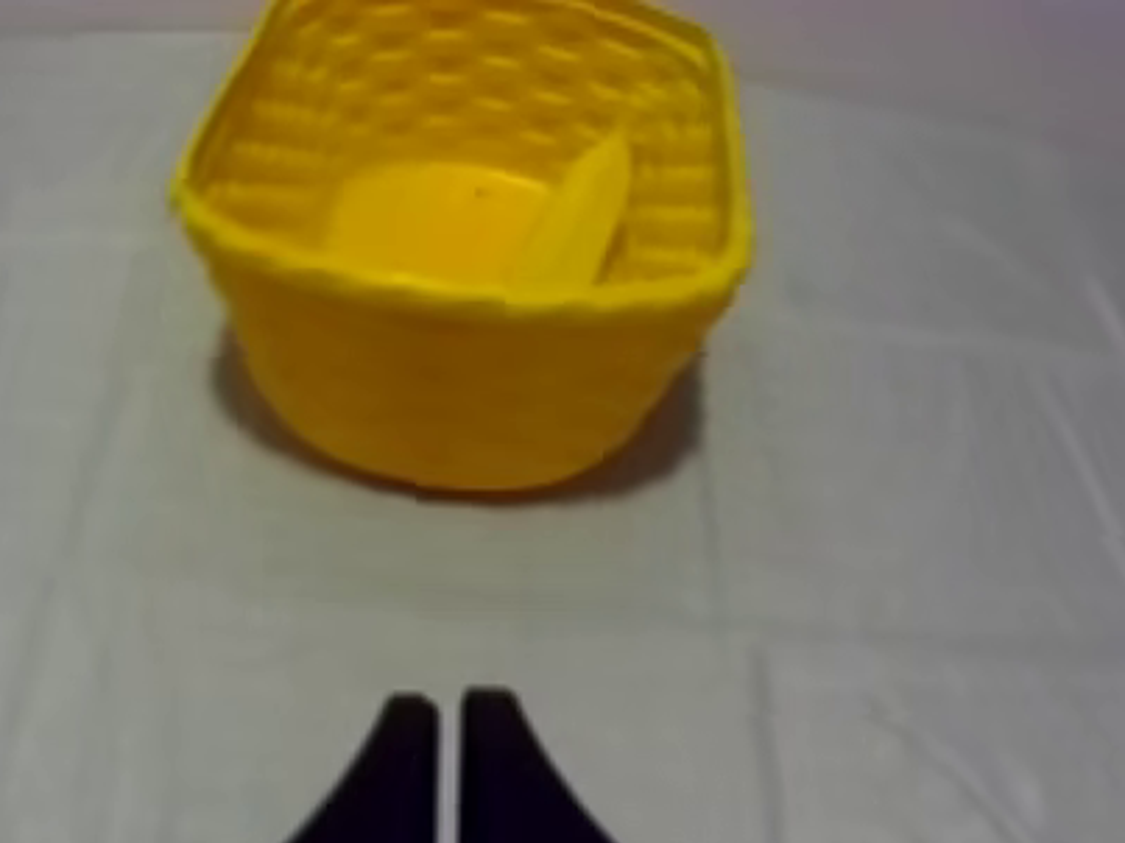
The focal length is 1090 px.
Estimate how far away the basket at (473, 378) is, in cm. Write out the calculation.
Actual size ≈ 16.4 cm
Edges: (194, 247), (752, 247)
Size in pixels = 752 - 194 = 558 px
Distance = focal length * actual size / size in pixels = 1090 * 16.4 / 558 = 32.0 cm
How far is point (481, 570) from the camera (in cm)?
36.0
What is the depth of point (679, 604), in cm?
36.1
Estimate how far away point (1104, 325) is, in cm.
49.0
